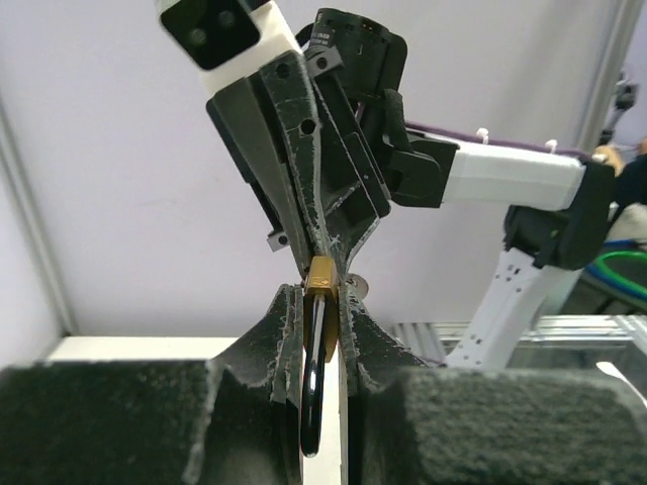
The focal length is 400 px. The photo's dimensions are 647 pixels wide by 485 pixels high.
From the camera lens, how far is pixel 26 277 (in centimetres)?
76.3

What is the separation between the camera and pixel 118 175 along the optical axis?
0.725 meters

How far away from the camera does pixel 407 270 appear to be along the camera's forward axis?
0.826 meters

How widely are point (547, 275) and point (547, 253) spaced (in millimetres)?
30

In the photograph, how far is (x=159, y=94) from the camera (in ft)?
2.169

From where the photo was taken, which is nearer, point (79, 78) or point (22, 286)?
point (79, 78)

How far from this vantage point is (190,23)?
20.0cm

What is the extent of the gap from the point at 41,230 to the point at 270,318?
2.809 ft

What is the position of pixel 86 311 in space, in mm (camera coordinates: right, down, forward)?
(-519, 143, 859)

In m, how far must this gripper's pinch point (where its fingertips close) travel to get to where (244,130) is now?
0.101

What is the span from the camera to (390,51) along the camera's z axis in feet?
0.937

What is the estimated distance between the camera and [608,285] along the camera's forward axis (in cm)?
104.6

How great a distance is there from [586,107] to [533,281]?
15.70 inches

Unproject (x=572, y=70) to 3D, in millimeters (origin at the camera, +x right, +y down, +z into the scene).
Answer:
(405, -287, 638)

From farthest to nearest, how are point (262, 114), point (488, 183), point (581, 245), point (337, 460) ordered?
point (337, 460)
point (581, 245)
point (488, 183)
point (262, 114)

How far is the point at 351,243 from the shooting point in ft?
0.660

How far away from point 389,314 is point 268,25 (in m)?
0.736

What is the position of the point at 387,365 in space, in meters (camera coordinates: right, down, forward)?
(0.012, 0.023, 0.075)

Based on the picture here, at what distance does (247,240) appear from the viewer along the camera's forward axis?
788 millimetres

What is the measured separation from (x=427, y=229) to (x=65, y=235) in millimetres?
716

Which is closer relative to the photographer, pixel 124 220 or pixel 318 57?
pixel 318 57

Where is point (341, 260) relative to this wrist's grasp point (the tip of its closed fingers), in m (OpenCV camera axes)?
(0.008, -0.012, 0.027)

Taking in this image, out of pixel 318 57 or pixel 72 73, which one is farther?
pixel 72 73

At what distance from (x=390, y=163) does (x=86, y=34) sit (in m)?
0.601

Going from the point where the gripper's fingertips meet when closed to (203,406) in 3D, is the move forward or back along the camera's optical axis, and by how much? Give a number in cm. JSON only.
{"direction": "back", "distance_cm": 10.8}

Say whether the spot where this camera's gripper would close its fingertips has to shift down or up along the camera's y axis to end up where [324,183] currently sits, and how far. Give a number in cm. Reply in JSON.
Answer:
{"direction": "up", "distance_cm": 5.2}

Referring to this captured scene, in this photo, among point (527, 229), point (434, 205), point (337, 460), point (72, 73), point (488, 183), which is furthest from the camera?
point (72, 73)
